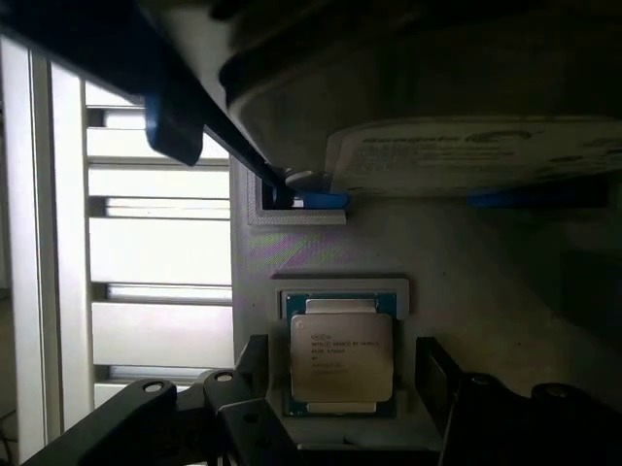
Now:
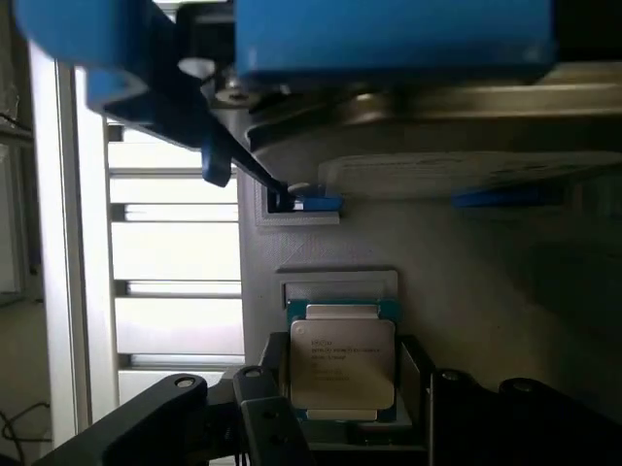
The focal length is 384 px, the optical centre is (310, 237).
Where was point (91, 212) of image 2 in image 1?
[67, 205]
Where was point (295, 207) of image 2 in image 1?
[295, 204]
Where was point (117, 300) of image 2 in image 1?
[94, 304]
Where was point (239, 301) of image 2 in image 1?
[230, 309]
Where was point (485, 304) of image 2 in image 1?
[507, 318]
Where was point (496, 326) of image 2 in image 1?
[518, 344]
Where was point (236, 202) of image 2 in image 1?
[228, 197]
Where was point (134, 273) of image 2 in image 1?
[114, 274]
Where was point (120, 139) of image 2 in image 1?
[102, 124]
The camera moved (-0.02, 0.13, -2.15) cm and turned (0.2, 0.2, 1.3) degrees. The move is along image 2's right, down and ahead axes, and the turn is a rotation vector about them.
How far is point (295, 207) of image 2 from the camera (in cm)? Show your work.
Same point in image 1: (295, 204)
Lens distortion: small
With the camera's turn undone = (295, 204) rotated by (-0.2, -0.2, -1.3) degrees = (293, 206)
Shift in x = 293 - 295 = -2 px, too small to triangulate
Estimated depth ≈ 18.3 cm
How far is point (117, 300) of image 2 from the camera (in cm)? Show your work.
Same point in image 1: (94, 304)
Lens distortion: small
With the camera's turn undone = (94, 304) rotated by (-0.2, -0.2, -1.3) degrees = (94, 310)
Shift in x = 94 - 117 = -23 px
Pixels from centre = 94 - 310 = -216 px
Depth = (focal length × move right - pixels from centre × move ahead) / shift = (384 × (-0.02) - (-216) × (-2.15)) / (-23) = (-7.68 - 464.4) / (-23) = -472.08 / (-23) = 20.5 cm
